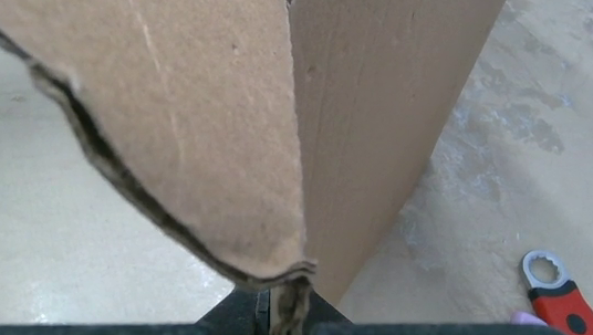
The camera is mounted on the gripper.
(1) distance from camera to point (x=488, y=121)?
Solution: about 17.3 inches
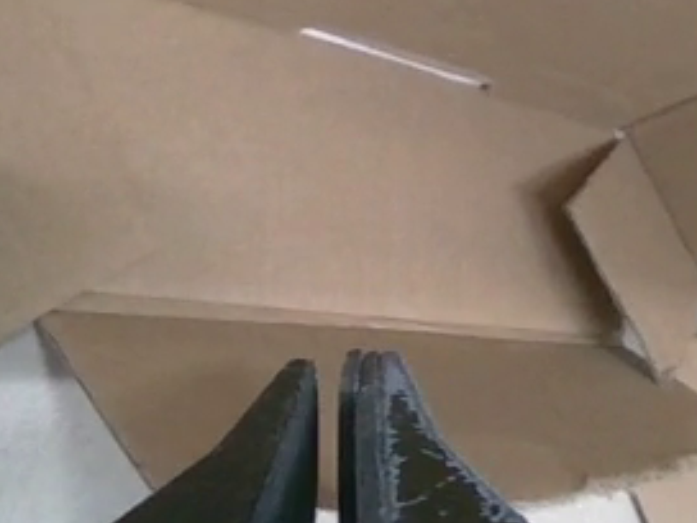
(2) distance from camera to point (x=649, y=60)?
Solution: about 10.7 inches
